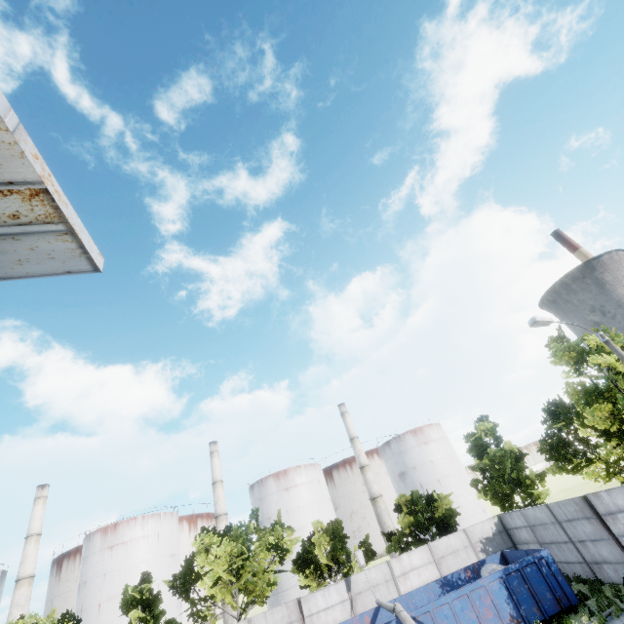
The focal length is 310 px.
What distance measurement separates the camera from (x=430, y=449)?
53875 millimetres

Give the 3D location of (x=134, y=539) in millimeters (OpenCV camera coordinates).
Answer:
(-25254, 32311, 44281)

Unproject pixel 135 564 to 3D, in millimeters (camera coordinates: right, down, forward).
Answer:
(-24212, 34483, 42688)

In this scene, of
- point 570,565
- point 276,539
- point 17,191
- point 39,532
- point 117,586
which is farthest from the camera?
point 39,532

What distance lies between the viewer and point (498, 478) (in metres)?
23.9

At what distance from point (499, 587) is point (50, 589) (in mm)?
104274

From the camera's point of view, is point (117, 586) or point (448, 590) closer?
point (448, 590)

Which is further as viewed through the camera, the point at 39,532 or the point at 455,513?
the point at 39,532

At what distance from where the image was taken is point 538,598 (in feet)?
47.5

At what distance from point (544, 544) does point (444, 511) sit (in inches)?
252

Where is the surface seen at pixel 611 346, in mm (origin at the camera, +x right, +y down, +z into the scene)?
(11937, 1378, 12422)

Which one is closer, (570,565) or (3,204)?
(3,204)

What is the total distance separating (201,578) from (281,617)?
6.95 metres

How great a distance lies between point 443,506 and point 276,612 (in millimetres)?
13828

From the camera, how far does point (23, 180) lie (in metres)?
2.06

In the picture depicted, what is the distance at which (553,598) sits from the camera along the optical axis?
47.6ft

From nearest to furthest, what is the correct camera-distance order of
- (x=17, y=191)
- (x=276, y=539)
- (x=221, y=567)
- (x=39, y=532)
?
(x=17, y=191) < (x=221, y=567) < (x=276, y=539) < (x=39, y=532)

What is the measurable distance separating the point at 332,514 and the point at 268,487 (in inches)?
447

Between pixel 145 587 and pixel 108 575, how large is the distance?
2815cm

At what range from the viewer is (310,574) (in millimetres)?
20578

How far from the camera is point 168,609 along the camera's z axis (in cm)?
4225

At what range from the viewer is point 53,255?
8.30 feet

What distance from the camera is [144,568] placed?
42.9 metres
